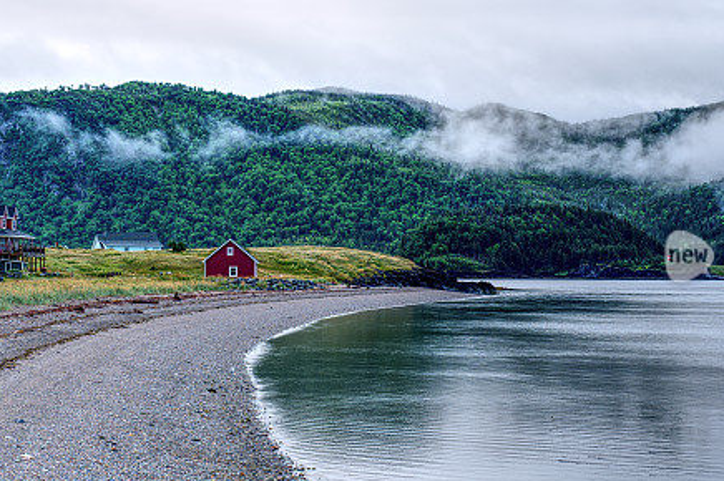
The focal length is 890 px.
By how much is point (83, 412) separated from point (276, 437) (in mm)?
4874

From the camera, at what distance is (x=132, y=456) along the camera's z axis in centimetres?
1707

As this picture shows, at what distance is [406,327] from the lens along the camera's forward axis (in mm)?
63877

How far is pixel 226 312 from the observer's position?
66.1 metres

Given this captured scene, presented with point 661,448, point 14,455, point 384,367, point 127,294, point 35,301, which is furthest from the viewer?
point 127,294

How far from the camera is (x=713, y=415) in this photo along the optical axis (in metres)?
26.9

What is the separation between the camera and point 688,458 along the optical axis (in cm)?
2024

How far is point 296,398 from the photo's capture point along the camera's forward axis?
90.7 feet

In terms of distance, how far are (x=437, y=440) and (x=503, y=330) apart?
41.2m

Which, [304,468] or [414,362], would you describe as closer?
[304,468]

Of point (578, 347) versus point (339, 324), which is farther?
point (339, 324)

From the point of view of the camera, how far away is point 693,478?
59.7ft

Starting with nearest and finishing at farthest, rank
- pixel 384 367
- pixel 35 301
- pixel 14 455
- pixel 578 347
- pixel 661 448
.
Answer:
pixel 14 455 → pixel 661 448 → pixel 384 367 → pixel 578 347 → pixel 35 301

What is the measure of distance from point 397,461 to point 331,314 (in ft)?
186

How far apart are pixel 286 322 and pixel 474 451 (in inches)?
1680

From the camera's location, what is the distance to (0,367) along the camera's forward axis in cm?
2893

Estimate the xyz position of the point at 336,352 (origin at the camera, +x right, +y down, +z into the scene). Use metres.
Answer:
(-1.27, 5.56, 43.80)

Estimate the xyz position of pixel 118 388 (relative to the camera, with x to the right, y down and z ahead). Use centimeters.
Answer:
(-706, 433, 2581)

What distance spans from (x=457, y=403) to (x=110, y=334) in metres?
21.4

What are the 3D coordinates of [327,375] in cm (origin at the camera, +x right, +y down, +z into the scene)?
(-132, 526, 3436)

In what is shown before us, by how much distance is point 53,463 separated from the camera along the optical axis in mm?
15896

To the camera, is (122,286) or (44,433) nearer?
(44,433)

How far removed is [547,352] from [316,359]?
13462 millimetres
